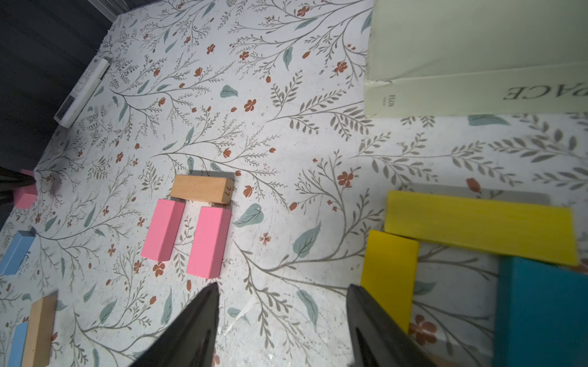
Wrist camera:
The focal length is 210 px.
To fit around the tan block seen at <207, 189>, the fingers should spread 0.025m.
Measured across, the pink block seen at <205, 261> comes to 0.031m.
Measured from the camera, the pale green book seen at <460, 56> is 0.132m away.
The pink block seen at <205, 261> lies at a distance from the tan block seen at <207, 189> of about 0.068m.
